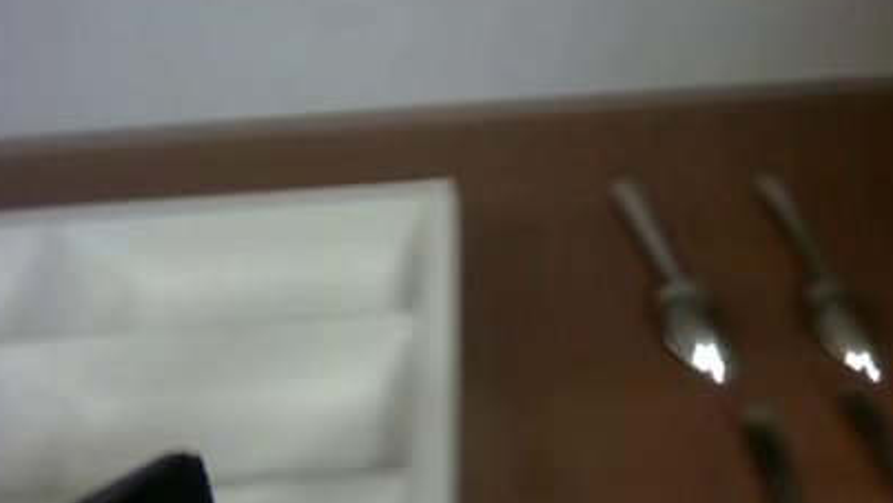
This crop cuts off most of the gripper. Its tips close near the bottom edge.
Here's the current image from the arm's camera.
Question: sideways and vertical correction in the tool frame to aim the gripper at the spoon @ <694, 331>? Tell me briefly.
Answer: Move the gripper 0.090 m right and 0.177 m down.

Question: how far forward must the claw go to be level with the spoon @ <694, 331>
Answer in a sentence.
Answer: Only counting the approach direction, the spoon @ <694, 331> is forward of the fingertip plane by 0.313 m.

